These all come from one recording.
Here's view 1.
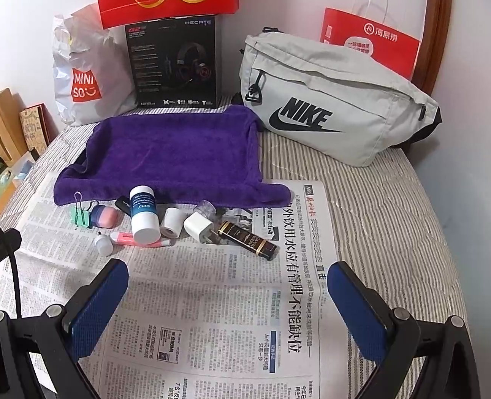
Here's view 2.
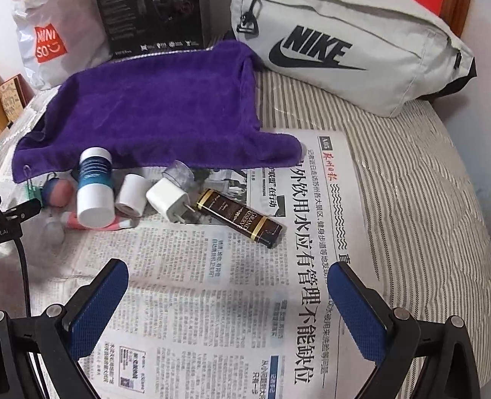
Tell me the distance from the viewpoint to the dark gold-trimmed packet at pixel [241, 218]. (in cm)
20.2 cm
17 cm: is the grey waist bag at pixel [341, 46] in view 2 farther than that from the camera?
Yes
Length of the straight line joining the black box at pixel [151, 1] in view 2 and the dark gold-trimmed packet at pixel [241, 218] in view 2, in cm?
42.4 cm
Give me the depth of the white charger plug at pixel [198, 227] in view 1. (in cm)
28.9 cm
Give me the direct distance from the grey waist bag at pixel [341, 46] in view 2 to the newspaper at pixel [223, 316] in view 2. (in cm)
33.7 cm
